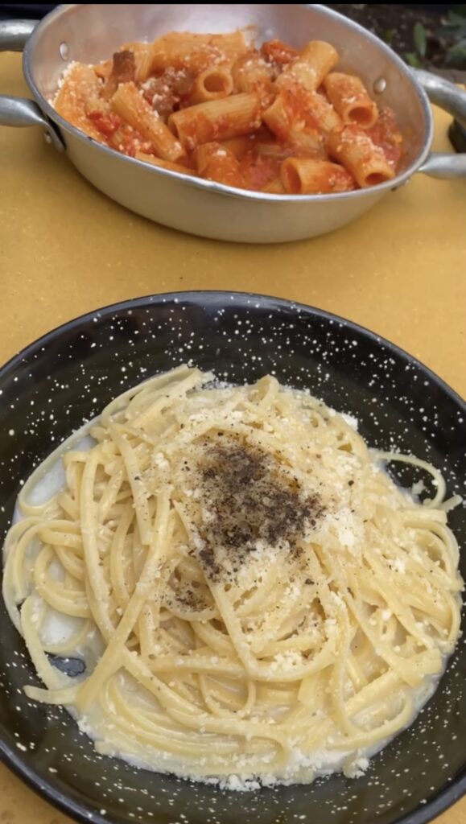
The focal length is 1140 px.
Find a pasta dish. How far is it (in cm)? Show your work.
Position in the image: (236, 112)
Edges: (60, 84), (402, 142)
Size in pixels = √((402 − 60)² + (142 − 84)²) = 347 px
Actual size ≈ 18.0 cm
Distance from the camera = focal length × actual size ÷ size in pixels = 1140 × 18.0 ÷ 347 = 59.1 cm
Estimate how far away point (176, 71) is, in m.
0.602
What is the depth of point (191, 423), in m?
0.480
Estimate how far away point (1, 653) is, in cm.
42.7
